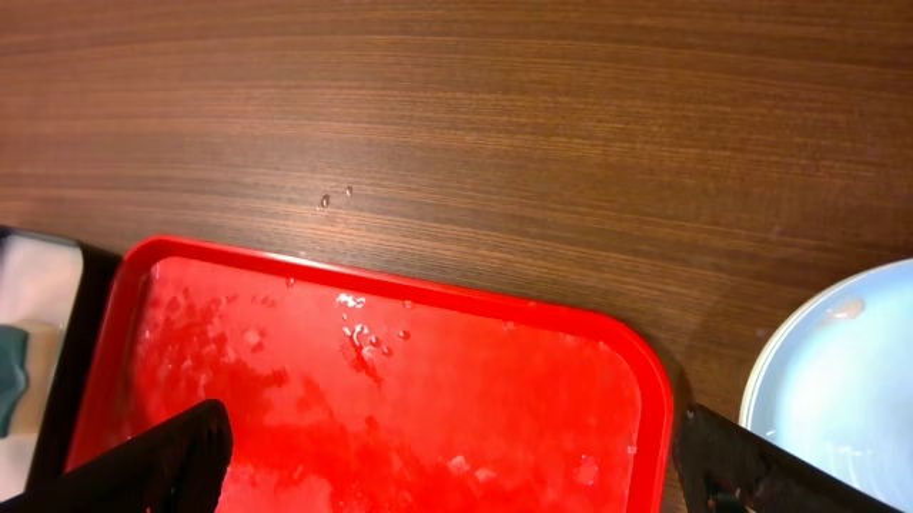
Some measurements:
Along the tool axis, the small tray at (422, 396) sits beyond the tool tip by 15 cm.
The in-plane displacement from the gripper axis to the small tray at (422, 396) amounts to 2 cm left and 13 cm down.
